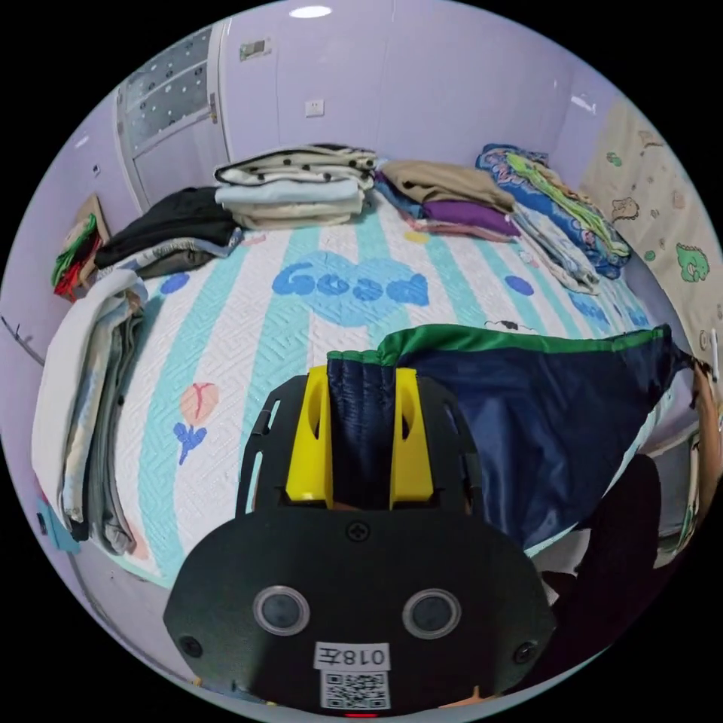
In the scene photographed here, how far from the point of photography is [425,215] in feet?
1.76

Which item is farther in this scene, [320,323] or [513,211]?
[513,211]

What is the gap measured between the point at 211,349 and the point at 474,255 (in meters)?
0.71

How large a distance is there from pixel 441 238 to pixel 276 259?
0.49 m

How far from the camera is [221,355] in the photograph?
0.31 m

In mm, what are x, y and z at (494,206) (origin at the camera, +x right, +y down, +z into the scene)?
(469, -582, 545)

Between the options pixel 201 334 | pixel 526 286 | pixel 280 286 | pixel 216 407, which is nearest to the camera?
pixel 216 407

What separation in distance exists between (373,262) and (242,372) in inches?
14.74

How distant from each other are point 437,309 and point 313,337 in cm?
25.3

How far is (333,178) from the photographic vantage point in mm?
465

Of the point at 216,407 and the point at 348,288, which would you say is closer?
the point at 216,407

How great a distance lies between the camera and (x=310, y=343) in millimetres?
342

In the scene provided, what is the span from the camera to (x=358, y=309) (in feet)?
1.28

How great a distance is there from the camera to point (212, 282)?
40.1 centimetres

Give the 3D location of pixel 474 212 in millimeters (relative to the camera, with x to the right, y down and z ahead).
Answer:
(360, -509, 530)

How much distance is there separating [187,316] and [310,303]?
273mm

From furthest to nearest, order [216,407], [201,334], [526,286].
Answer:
1. [526,286]
2. [201,334]
3. [216,407]

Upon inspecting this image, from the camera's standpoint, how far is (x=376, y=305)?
400 mm

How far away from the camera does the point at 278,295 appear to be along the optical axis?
39.3 centimetres

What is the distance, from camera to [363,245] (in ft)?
1.65

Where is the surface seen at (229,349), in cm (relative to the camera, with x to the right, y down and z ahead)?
(-22.9, -3.2, 31.6)

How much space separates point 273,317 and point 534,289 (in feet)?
2.38

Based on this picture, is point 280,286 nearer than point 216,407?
No
